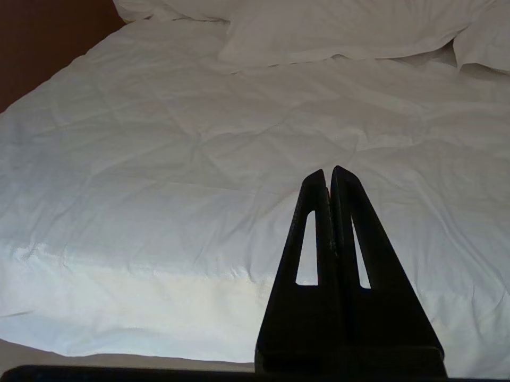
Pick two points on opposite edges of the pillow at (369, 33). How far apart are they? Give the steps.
Real span: about 60.3 cm
Edges: (228, 33), (457, 33)
Span in the image = 457 - 228 = 229 px
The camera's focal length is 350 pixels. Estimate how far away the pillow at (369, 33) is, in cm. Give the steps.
Depth = focal length * real span / span in the image = 350 * 60.3 / 229 = 92.2 cm
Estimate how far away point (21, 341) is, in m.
0.68
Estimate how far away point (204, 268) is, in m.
0.49
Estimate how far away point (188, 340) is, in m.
0.60
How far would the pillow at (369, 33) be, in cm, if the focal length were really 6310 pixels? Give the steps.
Depth = focal length * real span / span in the image = 6310 * 60.3 / 229 = 1661.5 cm
